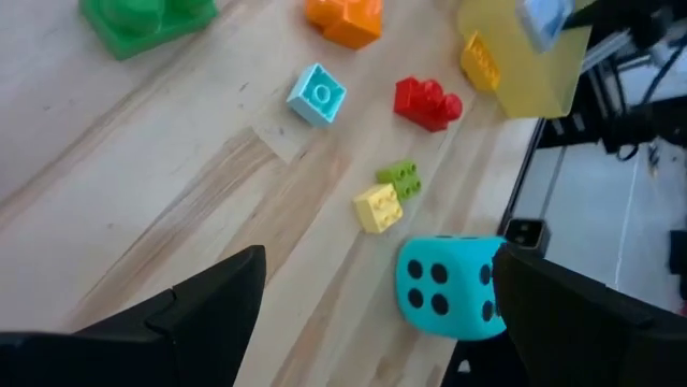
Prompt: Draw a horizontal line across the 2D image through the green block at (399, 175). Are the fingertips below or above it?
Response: Below

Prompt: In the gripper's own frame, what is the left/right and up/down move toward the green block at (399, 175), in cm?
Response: Right 3.5 centimeters, down 3.0 centimeters

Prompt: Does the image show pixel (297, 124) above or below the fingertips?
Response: Above

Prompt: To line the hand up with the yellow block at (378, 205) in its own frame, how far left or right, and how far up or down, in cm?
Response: Right 1.5 centimeters, down 4.9 centimeters

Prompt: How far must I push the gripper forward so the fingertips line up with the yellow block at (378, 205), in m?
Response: Around 0.169 meters

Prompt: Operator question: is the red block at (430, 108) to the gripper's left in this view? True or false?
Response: False

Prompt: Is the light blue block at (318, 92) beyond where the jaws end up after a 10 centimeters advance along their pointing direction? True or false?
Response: True

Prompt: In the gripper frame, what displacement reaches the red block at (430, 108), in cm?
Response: Right 6.8 centimeters, up 2.3 centimeters, forward 23.6 centimeters

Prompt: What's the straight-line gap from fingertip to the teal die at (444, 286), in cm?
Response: Around 19.1 centimeters

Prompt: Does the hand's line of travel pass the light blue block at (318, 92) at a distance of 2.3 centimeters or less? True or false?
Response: False

